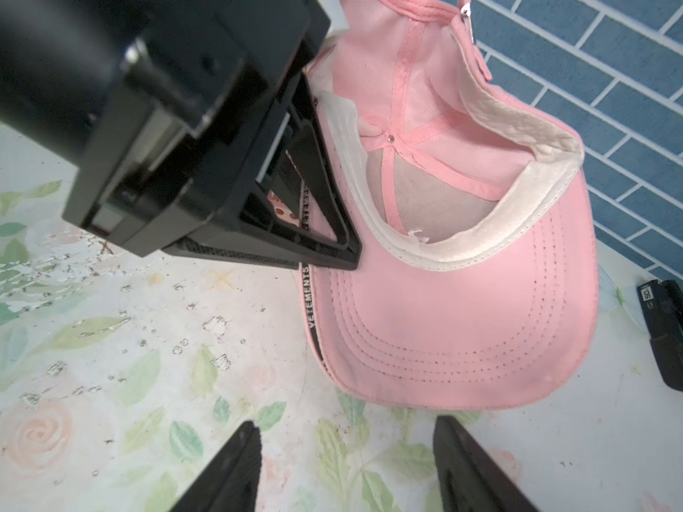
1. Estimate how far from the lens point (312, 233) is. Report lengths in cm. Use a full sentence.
The distance between the lens and point (312, 233) is 13.4 cm.
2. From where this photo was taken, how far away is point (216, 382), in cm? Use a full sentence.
The distance between the lens and point (216, 382) is 26.4 cm.
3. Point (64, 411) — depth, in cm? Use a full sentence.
The z-distance from the camera to point (64, 411) is 23.1 cm.
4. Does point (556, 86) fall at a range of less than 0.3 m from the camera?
no
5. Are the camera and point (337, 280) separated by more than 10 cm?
yes
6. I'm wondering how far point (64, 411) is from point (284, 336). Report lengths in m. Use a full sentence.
The real-world distance between point (284, 336) and point (64, 411) is approximately 0.186 m.
